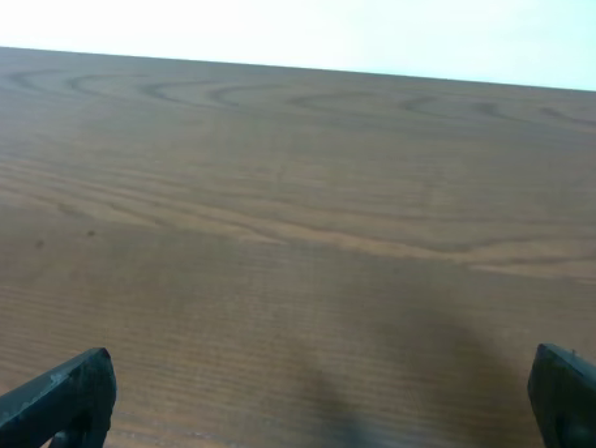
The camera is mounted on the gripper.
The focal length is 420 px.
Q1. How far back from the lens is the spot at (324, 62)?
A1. 594 mm

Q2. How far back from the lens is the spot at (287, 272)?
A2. 314 mm

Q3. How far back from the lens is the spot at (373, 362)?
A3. 258 mm

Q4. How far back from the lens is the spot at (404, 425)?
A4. 228 mm

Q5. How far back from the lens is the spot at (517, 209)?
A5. 361 mm

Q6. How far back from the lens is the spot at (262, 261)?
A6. 323 mm

